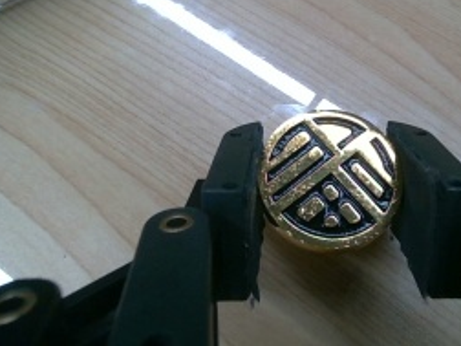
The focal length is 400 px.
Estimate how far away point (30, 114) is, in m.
0.12
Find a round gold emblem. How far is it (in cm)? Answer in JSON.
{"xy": [326, 171], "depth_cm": 8.7}
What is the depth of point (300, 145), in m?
0.09
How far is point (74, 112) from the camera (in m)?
0.12
